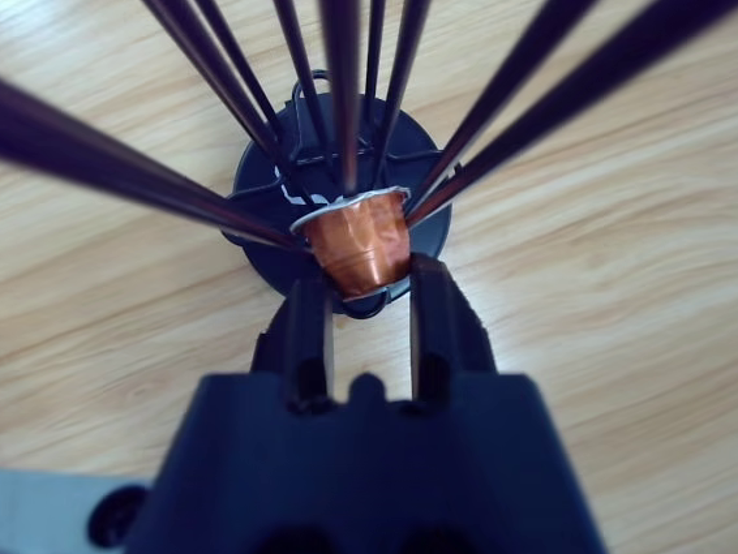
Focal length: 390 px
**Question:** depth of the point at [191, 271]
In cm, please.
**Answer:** Estimated at 20.3 centimetres.

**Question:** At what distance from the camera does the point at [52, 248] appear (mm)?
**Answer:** 200 millimetres, roughly.

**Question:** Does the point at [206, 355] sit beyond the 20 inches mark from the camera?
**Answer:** Nope

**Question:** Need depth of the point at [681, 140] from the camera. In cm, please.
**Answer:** 20.6 centimetres or so.

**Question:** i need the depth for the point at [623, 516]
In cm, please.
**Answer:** Roughly 21.5 centimetres from the viewpoint.

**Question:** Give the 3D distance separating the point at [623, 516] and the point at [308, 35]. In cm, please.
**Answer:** The distance is about 31.2 centimetres.

